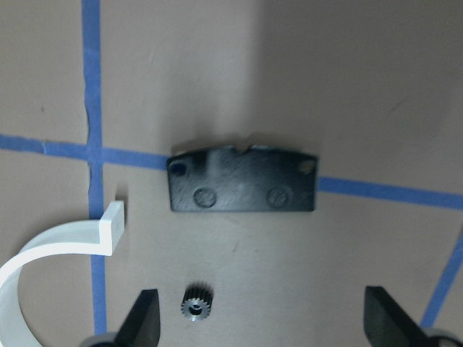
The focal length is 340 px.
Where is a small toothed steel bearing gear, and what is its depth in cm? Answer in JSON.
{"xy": [197, 303], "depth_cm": 23.4}
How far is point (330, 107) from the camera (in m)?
0.191
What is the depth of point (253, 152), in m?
0.192
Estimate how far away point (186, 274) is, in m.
0.239
